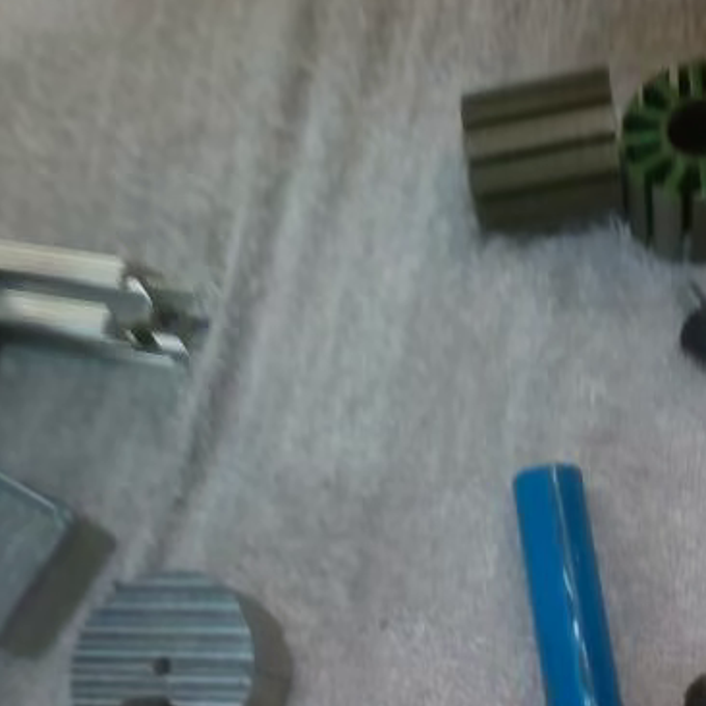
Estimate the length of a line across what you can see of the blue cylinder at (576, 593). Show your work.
Physical size ≈ 1.8 cm
Endpoints: (531, 601), (603, 589)
Size in the image = √((603 − 531)² + (601 − 589)²) = 73 px
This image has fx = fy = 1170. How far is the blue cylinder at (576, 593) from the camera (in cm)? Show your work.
Distance from the camera = focal length × physical size ÷ size in the image = 1170 × 1.8 ÷ 73 = 28.8 cm
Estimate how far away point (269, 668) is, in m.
0.298
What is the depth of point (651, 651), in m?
0.295
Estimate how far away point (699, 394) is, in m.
0.315
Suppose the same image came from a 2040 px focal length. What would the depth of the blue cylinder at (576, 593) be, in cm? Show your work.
Distance from the camera = focal length × physical size ÷ size in the image = 2040 × 1.8 ÷ 73 = 50.3 cm
